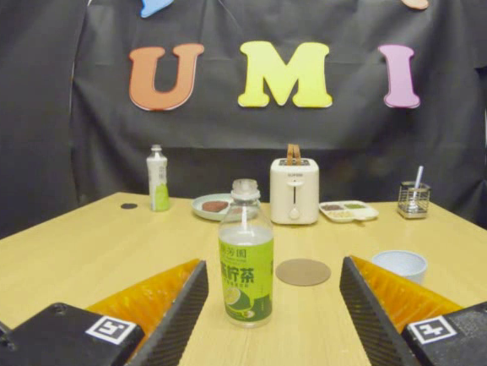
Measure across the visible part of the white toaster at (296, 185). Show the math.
True size ≈ 12.2 cm
Edge pixels: (270, 185), (319, 185)
Size in pixels = 319 - 270 = 49 px
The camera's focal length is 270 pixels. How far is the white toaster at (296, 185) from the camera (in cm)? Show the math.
Distance from the camera = focal length * true size / size in pixels = 270 * 12.2 / 49 = 67.2 cm
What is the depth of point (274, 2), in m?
0.967
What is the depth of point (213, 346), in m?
0.212
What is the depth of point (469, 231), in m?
0.520
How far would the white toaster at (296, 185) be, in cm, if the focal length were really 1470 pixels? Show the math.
Distance from the camera = focal length * true size / size in pixels = 1470 * 12.2 / 49 = 366.0 cm
